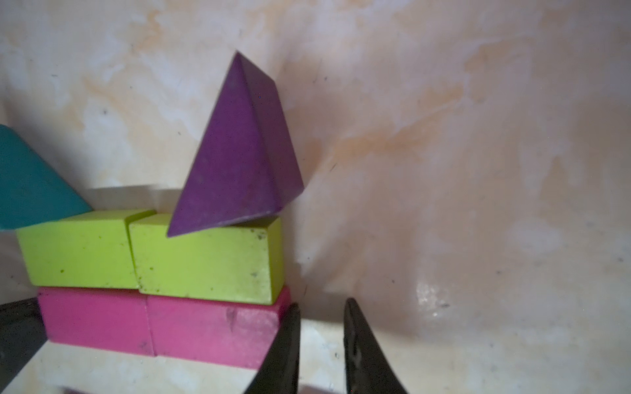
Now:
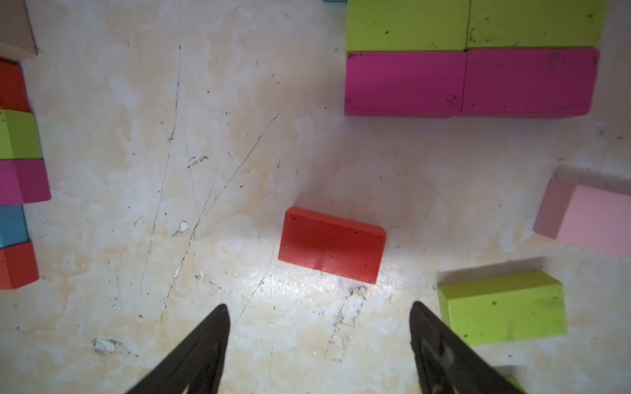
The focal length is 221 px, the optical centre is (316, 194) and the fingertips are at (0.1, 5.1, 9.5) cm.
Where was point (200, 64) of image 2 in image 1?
out of view
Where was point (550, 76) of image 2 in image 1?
[235, 333]
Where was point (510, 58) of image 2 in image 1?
[189, 308]
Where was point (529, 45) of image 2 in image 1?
[202, 298]
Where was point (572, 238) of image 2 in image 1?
out of view
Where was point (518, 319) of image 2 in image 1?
out of view
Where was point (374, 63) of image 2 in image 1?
[58, 301]
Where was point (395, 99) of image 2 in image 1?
[86, 340]
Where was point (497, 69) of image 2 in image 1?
[178, 319]
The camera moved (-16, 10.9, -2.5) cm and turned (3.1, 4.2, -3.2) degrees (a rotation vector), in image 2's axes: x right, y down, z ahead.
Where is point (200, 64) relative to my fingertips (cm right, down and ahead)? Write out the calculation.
Same point in image 1: out of view, so can't triangulate
Estimated depth ≈ 14.1 cm
Right of the camera ≈ -7.4 cm
Down from the camera ≈ -7.7 cm
From the fingertips = (right, down, depth) - fingertips = (-7.4, -7.7, 14.1) - (0.1, 5.1, 9.5) = (-7.5, -12.8, 4.6) cm
Is that point where the fingertips would close? no
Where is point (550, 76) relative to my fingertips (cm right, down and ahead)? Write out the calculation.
Same point in image 1: (235, 333)
Lens distortion: small
Corrected for the turn = (235, 333) rotated by (-3.1, -4.2, 3.2) degrees = (204, 350)
Disparity in x = 204 - 550 = -346 px
Pixels from centre = 204 - 316 = -112 px
Depth = (focal length * move right - pixels from centre * move ahead) / disparity = (221 * (-16) - (-112) * (-2.5)) / (-346) = (-3536 - 280) / (-346) = -3816 / (-346) = 11.0 cm
Right of the camera ≈ 11.7 cm
Down from the camera ≈ -5.5 cm
From the fingertips = (right, down, depth) - fingertips = (11.7, -5.5, 11.0) - (0.1, 5.1, 9.5) = (11.6, -10.6, 1.5) cm
Is that point where the fingertips would close? no
